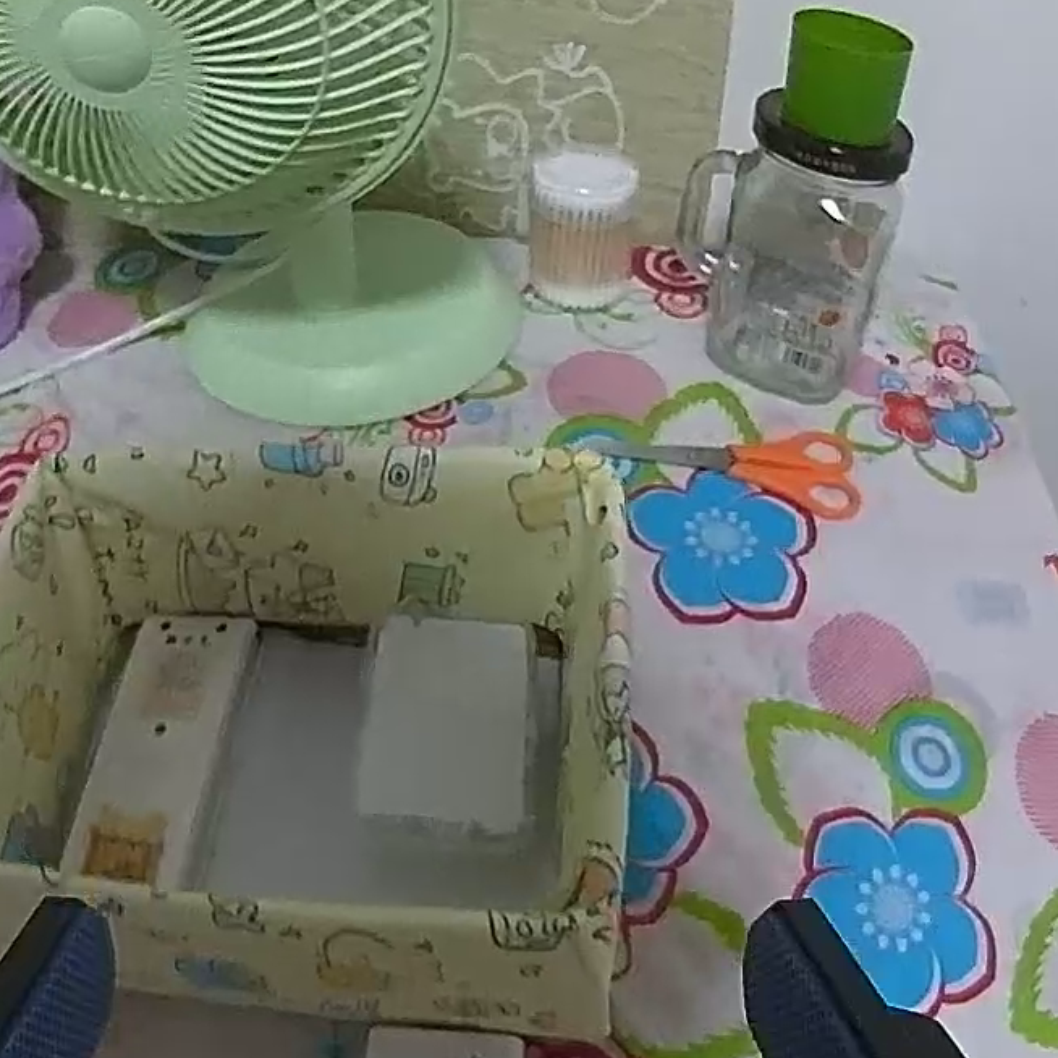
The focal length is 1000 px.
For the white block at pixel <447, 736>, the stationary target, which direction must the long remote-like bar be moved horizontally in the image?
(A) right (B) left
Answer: A
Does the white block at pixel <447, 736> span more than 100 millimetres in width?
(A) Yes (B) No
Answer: B
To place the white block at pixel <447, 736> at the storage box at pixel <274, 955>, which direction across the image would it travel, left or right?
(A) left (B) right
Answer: A
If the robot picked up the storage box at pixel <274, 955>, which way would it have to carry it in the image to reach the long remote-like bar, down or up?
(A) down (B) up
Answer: B
